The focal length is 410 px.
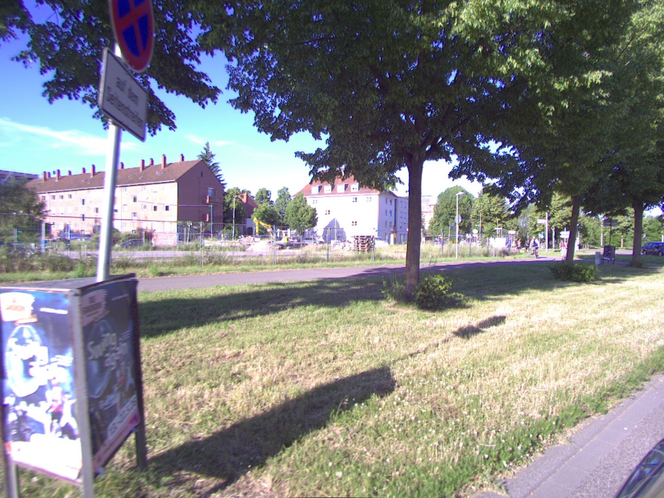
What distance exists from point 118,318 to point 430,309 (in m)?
6.17

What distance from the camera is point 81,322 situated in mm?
7017

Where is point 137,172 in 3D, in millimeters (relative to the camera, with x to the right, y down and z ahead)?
(-32553, -12421, 69071)

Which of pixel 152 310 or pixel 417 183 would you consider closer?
pixel 152 310

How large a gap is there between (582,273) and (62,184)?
87.5 m

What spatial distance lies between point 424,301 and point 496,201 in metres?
73.4

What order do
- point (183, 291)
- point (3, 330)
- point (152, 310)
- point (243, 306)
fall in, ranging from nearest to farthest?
point (3, 330), point (152, 310), point (243, 306), point (183, 291)

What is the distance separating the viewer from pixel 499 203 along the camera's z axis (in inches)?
2974

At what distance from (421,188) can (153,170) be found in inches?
2599

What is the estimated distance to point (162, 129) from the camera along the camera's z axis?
2.64 meters

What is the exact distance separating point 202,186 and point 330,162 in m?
61.3

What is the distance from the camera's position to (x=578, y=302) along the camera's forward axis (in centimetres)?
943

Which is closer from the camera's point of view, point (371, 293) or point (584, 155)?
point (371, 293)

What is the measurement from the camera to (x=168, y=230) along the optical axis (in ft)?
201

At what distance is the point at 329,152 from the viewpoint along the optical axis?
6.95 m

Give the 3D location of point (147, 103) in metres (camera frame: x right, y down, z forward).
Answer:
(-1.11, -0.84, 2.47)

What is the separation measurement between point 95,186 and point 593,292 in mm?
76278

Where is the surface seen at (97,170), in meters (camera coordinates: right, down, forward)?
(-44.33, -14.32, 77.92)

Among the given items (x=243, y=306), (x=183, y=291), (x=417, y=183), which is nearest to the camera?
(x=243, y=306)

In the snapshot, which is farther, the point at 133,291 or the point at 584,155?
the point at 584,155

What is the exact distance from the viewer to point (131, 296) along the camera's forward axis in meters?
9.29

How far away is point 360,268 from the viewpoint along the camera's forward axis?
61.8 ft

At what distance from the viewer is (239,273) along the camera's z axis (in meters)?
15.7
